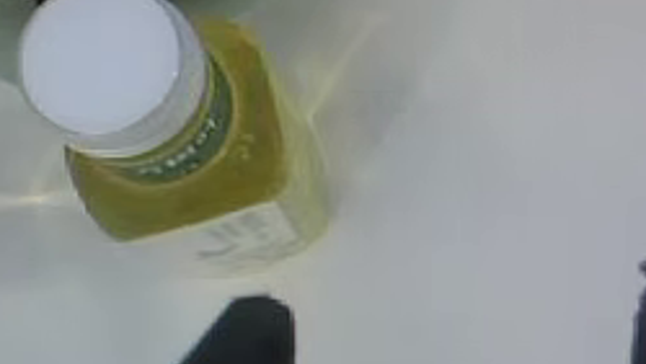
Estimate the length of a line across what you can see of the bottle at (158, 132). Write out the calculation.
Physical size ≈ 6.1 cm
Edge pixels: (73, 178), (269, 73)
Size in the image = √((269 − 73)² + (178 − 73)²) = 222 px
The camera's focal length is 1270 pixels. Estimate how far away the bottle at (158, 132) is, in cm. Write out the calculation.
Distance = focal length × physical size / size in the image = 1270 × 6.1 / 222 = 34.9 cm
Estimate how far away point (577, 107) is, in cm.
49.7
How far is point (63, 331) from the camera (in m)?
0.48
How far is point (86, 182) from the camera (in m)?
0.35
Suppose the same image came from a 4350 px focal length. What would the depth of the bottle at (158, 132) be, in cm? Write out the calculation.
Distance = focal length × physical size / size in the image = 4350 × 6.1 / 222 = 119.5 cm
